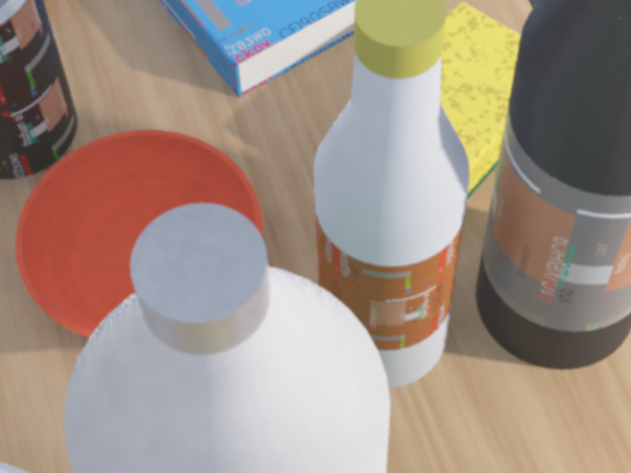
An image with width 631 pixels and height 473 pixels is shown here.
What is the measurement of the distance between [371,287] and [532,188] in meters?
0.08

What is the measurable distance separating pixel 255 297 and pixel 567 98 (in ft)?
0.67

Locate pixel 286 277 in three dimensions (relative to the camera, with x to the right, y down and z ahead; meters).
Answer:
(-0.008, 0.011, 0.340)

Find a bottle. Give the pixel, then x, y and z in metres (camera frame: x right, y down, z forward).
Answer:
(394, 182), at (0.028, -0.020, 0.473)

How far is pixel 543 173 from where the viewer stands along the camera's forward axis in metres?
0.49

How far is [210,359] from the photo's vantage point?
0.29 metres

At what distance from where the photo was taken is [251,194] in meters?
0.63

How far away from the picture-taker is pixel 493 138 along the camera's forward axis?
0.64 m

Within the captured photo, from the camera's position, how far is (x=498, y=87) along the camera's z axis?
65.5cm

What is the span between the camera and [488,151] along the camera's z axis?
0.64 metres

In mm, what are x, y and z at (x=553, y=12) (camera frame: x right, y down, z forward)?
(82, -77, 452)

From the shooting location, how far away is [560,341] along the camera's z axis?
1.922 feet

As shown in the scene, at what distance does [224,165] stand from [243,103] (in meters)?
0.06

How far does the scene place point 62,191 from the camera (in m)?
0.64

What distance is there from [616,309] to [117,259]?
23.9 cm
